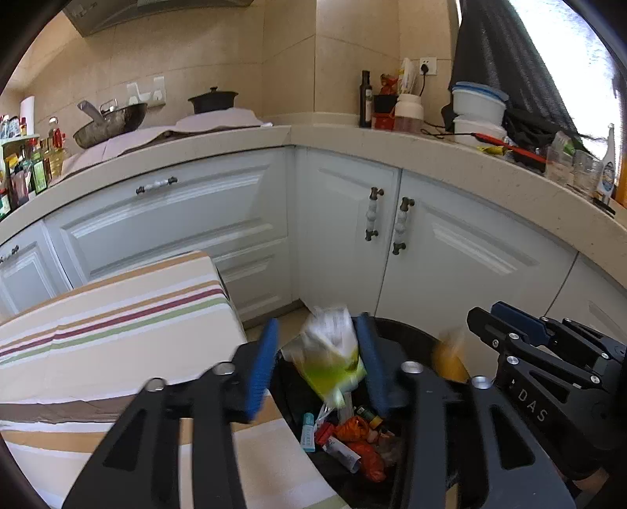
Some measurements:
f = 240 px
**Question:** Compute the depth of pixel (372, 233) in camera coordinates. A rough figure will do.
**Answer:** Approx. 50 centimeters

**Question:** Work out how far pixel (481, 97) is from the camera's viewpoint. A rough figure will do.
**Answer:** Approx. 43 centimeters

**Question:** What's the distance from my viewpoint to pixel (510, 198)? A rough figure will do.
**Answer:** Approx. 23 centimeters

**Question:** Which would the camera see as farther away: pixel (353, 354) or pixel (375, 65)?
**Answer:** Pixel (375, 65)

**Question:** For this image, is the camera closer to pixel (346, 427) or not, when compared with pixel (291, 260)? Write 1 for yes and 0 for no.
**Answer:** 1

